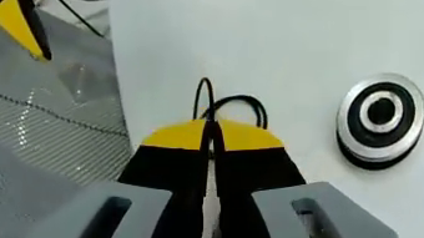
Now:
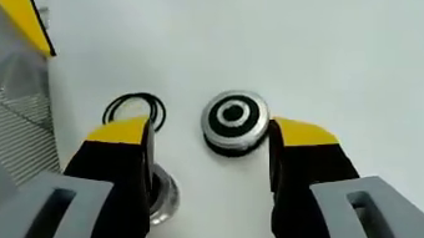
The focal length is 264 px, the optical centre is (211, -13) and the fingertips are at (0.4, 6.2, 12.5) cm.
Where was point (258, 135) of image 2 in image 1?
[413, 140]
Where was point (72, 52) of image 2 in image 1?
[133, 50]
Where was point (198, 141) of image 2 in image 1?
[329, 150]
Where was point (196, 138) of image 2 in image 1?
[325, 147]
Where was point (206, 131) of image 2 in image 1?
[342, 136]
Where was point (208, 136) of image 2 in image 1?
[345, 142]
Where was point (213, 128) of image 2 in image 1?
[353, 133]
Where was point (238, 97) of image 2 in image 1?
[385, 86]
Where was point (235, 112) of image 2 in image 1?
[384, 111]
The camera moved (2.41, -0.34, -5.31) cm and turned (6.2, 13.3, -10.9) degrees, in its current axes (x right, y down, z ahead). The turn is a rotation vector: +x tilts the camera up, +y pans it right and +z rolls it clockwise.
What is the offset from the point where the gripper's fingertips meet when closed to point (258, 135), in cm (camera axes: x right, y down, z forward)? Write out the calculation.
Match in image 1: (413, 140)
Lens distortion: too large to triangulate
Estimated depth ~ 13.0 cm
Right of the camera ~ 2.6 cm
Down from the camera ~ 8.3 cm
From the fingertips = (right, down, depth) - fingertips = (2.6, 8.3, 13.0) - (0.4, 6.2, 12.5) = (2.2, 2.1, 0.5) cm
Would the fingertips close on that exact spot? no
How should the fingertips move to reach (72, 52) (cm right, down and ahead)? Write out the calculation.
Match in image 1: (133, 50)
Lens distortion: too large to triangulate
Estimated depth ~ 27.2 cm
Right of the camera ~ -16.2 cm
Down from the camera ~ 7.6 cm
From the fingertips = (right, down, depth) - fingertips = (-16.2, 7.6, 27.2) - (0.4, 6.2, 12.5) = (-16.6, 1.4, 14.7) cm
Would the fingertips close on that exact spot? no
